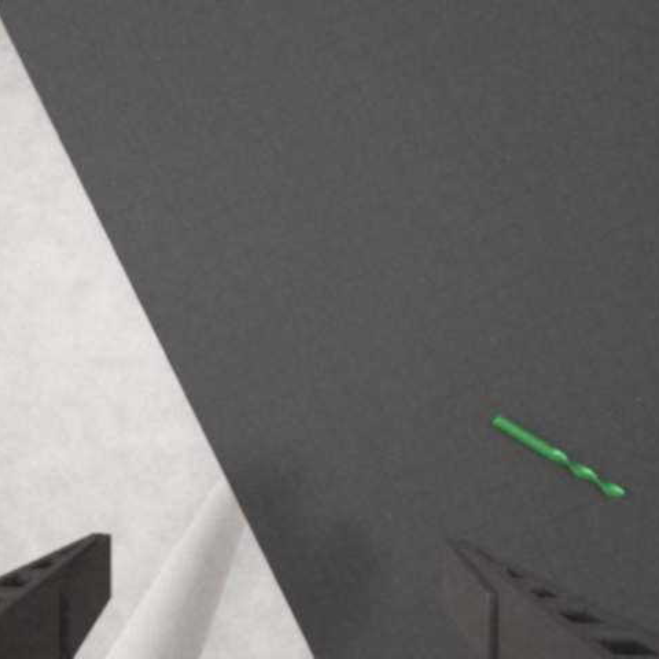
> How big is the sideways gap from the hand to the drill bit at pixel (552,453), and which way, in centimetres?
right by 15.5 cm
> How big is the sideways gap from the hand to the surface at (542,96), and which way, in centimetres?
right by 15.4 cm
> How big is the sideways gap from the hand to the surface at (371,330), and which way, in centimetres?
right by 5.6 cm
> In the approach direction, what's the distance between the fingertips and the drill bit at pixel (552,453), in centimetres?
16.0 cm
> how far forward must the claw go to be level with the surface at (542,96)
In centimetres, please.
16.6 cm
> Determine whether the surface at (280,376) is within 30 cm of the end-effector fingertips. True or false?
true
